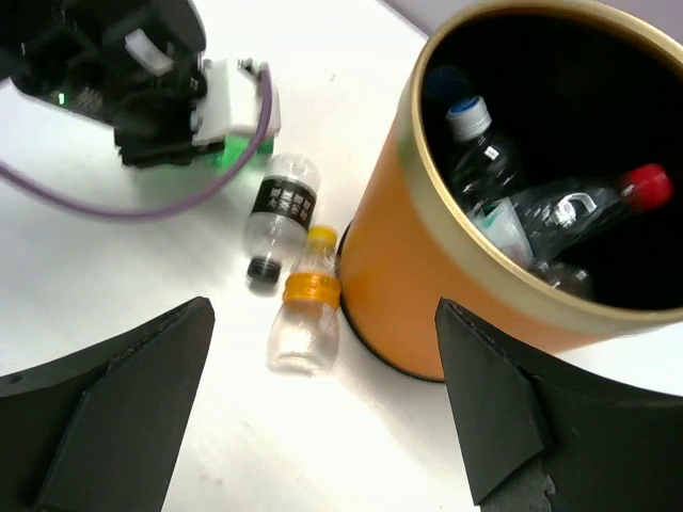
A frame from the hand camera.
Tell me how much farther the gripper must advance to line up with the bin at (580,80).
Answer:
approx. 0.225 m
What's the distance between the gripper's fingertips and the yellow-banded bottle at (304,333)?
Answer:
approx. 0.240 m
Is the printed label at (283,197) on the gripper's right or left side?
Answer:
left
The bin, relative to the gripper: left side or right side?
Answer:
right
Should the end effector go left or right so it's aligned with the red-capped bottle at (544,219)?
Answer:
right
how much further does the gripper need to advance to be level with the printed label at (283,197)
Answer:
approx. 0.233 m
Along the gripper's forward direction, how far do the fingertips have left to the red-capped bottle at (544,219)?
Answer:
approx. 0.144 m
